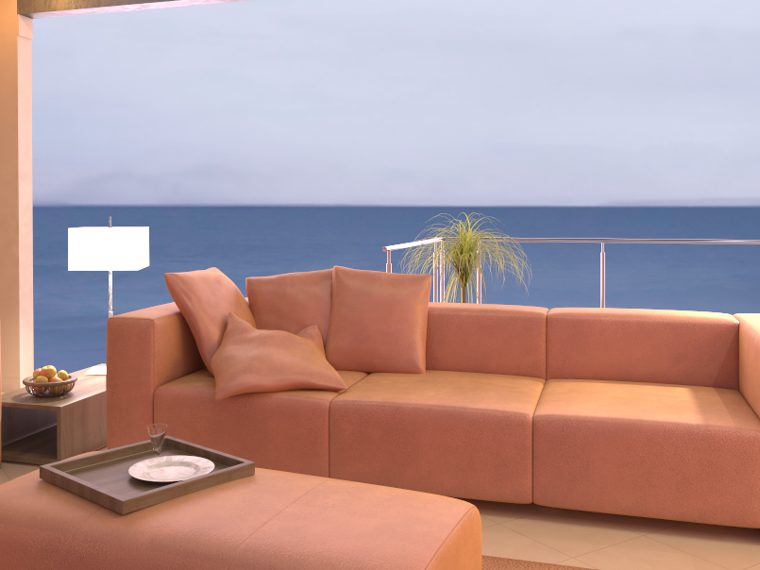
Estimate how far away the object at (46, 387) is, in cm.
379.9
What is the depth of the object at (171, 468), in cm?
237.1
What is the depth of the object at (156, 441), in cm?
254.8
